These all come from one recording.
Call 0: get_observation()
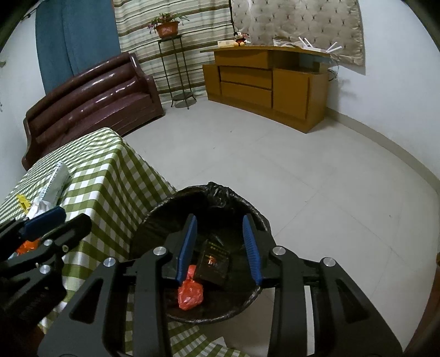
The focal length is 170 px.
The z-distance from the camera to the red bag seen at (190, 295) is 20.6 cm.
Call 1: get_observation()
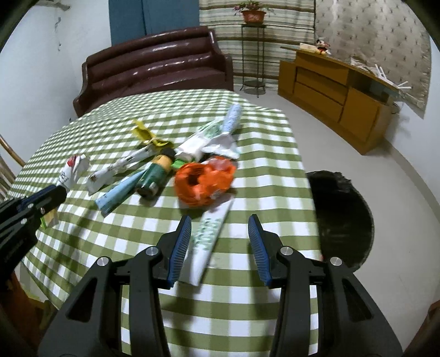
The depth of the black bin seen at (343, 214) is 30.0 cm.
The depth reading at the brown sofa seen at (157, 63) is 169.2 cm.
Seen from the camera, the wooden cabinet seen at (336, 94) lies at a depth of 110.1 cm.
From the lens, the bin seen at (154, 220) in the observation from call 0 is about 27.2 cm away.
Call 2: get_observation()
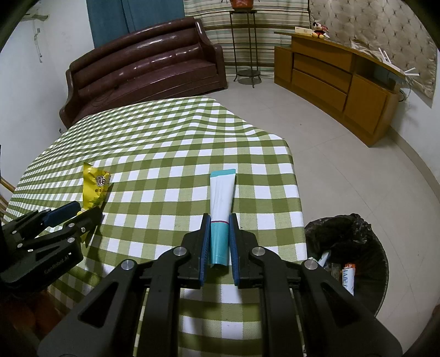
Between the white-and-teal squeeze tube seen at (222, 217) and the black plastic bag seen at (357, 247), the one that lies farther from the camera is the black plastic bag.
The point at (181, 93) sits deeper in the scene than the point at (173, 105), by 122.9 cm.
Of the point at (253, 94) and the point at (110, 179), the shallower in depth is the point at (110, 179).
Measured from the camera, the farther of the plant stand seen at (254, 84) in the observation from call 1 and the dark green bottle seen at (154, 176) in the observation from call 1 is the plant stand.
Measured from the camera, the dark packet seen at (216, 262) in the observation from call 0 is 26.9 cm away.
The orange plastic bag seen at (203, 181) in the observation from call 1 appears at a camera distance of 14.3 cm.
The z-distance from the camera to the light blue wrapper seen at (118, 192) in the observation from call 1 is 16.3 cm.
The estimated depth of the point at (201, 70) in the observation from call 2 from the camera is 145.6 cm.
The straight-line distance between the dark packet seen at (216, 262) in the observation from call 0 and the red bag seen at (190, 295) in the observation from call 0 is 7.8 cm.
